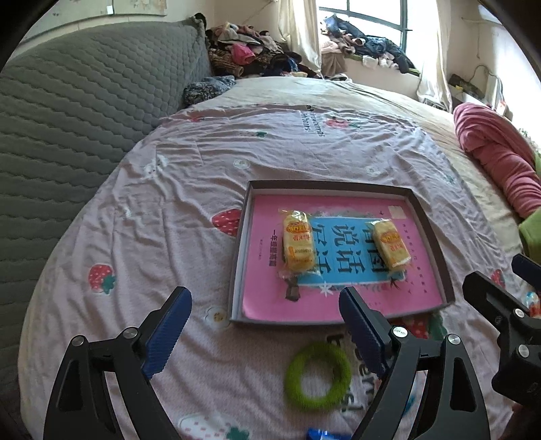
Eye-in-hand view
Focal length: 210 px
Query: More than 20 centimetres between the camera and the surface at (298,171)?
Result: yes
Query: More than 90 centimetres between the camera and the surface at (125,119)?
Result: no
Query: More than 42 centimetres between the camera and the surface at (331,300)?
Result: no
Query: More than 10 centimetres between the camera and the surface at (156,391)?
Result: yes
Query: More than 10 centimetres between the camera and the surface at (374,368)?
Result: no
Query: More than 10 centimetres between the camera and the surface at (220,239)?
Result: yes
